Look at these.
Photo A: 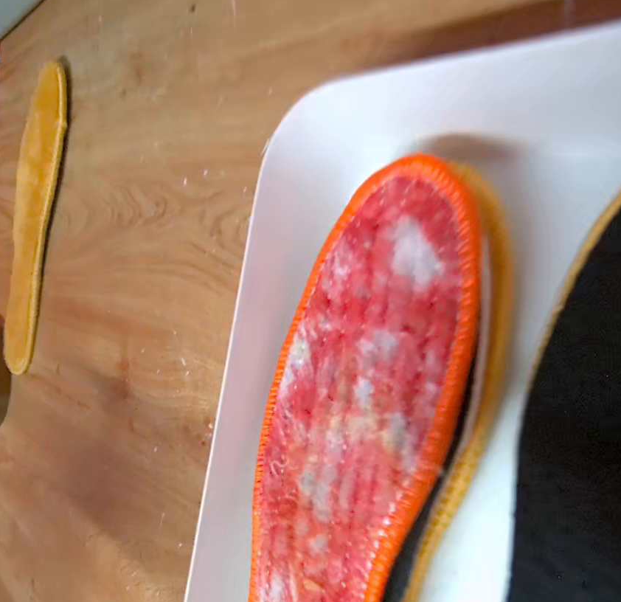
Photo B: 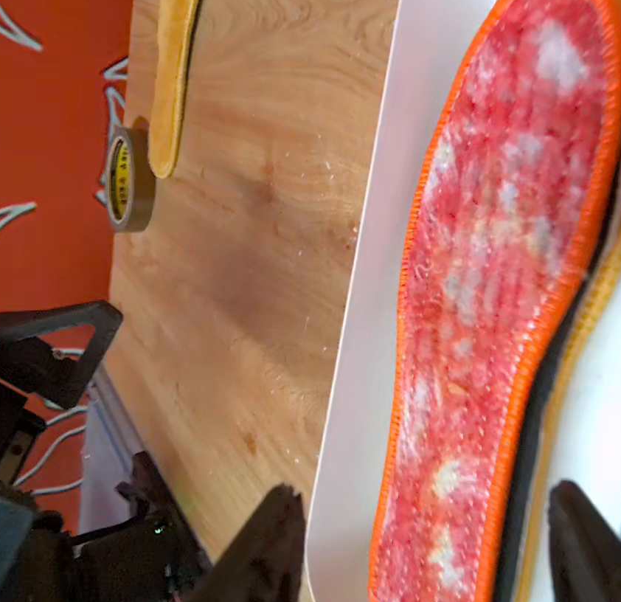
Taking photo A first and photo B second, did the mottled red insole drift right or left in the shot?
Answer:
right
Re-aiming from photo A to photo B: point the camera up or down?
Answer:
down
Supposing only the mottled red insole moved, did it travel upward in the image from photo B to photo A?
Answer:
no
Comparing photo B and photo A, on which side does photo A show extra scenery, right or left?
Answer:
right
